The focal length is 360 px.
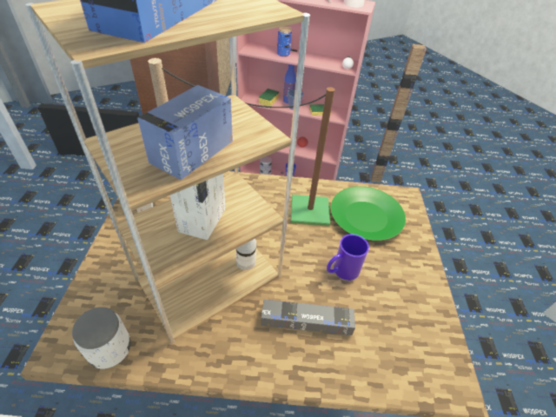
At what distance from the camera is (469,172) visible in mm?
2484

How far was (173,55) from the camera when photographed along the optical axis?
6.821 ft

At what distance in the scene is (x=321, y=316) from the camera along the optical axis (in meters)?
0.782

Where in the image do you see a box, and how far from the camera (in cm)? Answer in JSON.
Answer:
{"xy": [307, 317], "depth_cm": 77.9}

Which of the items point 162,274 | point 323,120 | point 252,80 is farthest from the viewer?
point 252,80

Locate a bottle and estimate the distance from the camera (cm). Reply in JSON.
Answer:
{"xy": [247, 255], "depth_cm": 84.7}

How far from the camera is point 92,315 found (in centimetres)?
68.6

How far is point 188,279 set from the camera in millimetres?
860

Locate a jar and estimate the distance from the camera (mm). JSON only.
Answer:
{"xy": [101, 337], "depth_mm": 658}

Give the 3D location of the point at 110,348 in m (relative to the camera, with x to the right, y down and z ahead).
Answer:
(-0.310, 0.260, 0.675)

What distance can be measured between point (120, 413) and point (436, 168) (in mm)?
2279

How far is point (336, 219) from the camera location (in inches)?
39.56

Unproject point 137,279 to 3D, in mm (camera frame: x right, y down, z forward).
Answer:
(-328, 166, 851)

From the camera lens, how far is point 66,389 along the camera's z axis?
1.393 m

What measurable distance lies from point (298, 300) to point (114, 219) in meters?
0.436

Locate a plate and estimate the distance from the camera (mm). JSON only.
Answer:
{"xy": [368, 213], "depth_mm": 1054}

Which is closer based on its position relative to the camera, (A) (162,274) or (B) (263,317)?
(A) (162,274)

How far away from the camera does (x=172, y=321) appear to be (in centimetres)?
78.4

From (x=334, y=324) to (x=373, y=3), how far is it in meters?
1.414

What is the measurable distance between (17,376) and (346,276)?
1.383 metres

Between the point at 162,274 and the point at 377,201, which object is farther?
the point at 377,201
